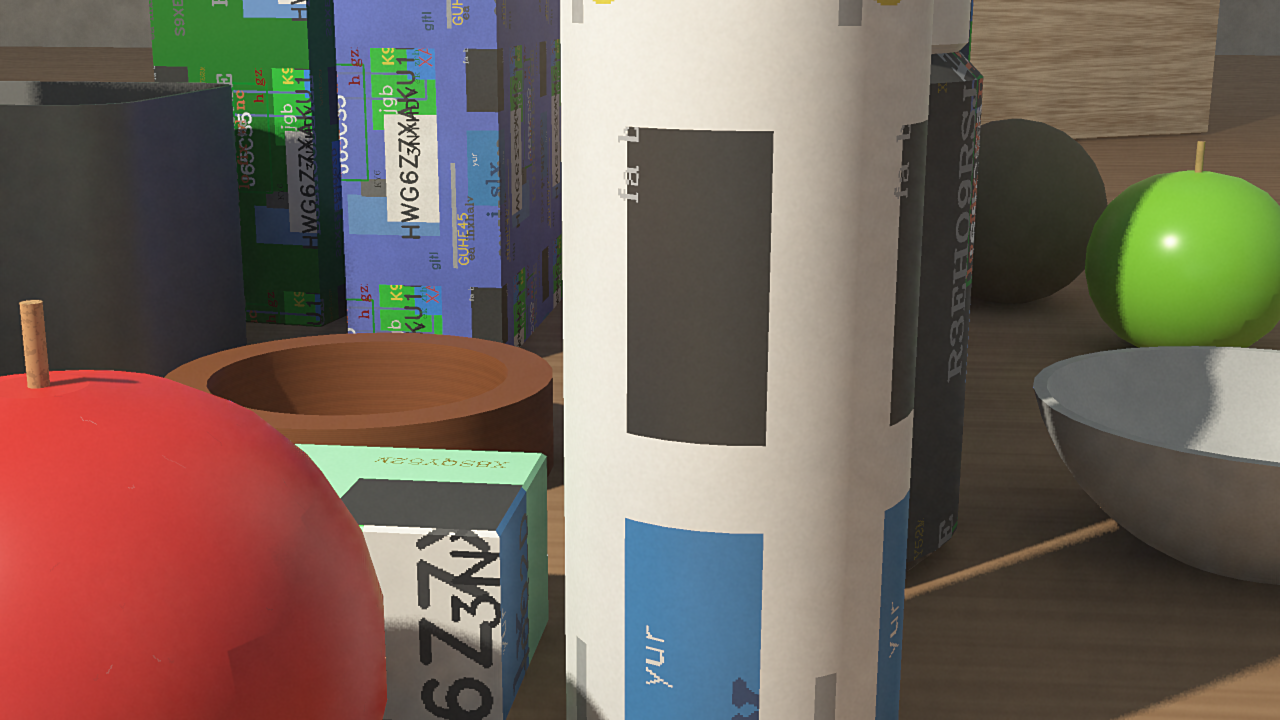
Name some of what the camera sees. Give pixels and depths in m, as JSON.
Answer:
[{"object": "ball", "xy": [1032, 211], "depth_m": 0.553}]

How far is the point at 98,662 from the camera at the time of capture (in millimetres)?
151

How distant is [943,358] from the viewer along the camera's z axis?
0.991 ft

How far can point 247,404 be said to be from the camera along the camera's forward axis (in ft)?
1.317

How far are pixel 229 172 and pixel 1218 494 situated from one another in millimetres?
336

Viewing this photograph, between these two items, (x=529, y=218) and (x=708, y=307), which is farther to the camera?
(x=529, y=218)

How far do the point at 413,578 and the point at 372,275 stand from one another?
0.254 metres

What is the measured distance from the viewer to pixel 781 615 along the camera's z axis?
0.208m

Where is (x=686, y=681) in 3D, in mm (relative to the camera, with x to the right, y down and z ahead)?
(7, 46, 212)

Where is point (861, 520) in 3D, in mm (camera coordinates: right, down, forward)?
(31, 23, 210)

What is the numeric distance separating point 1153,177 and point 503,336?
0.732 ft

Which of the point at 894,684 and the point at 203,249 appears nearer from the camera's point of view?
the point at 894,684

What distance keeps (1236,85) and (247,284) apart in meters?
1.850

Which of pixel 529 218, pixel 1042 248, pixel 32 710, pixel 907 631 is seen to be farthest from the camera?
pixel 1042 248

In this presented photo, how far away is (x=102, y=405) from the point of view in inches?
6.81

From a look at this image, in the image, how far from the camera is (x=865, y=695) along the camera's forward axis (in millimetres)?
219

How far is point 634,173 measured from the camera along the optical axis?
0.651 ft

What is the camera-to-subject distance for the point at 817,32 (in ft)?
0.623
